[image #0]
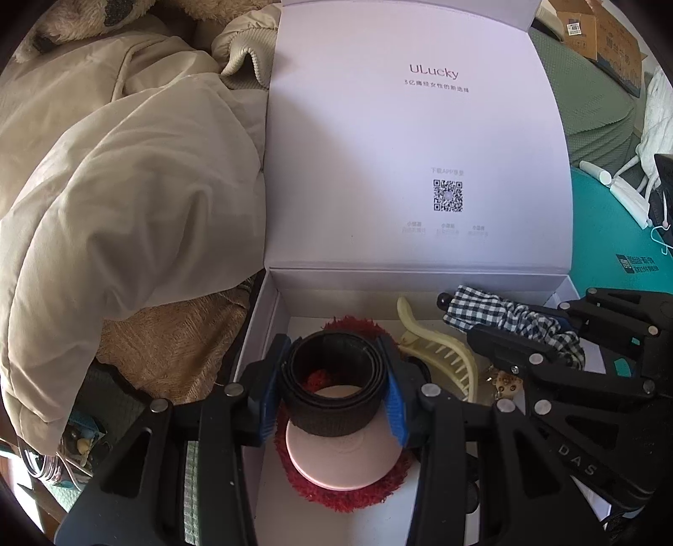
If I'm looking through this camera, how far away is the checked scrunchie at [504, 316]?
11.6 centimetres

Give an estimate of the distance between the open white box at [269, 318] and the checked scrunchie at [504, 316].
13.9 centimetres

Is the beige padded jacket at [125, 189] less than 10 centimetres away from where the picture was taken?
yep

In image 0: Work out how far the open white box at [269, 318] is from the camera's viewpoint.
15.8 centimetres

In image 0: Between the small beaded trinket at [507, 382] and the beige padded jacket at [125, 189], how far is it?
20.5 centimetres

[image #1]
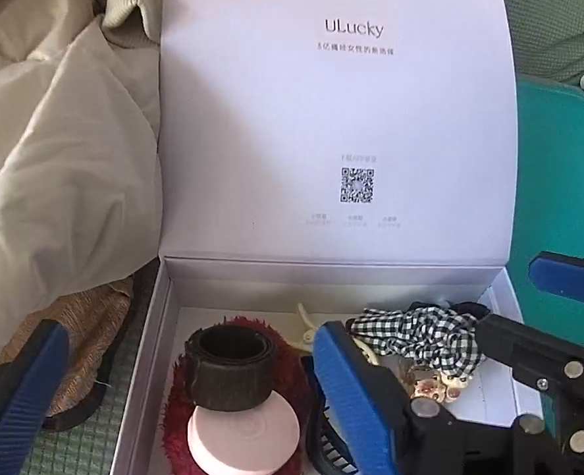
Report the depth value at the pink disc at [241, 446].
16.4 centimetres

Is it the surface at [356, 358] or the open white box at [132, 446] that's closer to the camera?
the surface at [356, 358]

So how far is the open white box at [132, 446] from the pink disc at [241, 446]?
5.9 centimetres

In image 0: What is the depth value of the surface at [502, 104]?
12.4 centimetres

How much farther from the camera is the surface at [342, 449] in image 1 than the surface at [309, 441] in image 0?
12.1 centimetres

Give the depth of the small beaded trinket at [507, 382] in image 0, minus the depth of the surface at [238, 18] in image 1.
-9.0 centimetres

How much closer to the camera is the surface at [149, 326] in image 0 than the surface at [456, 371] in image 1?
6.4 centimetres

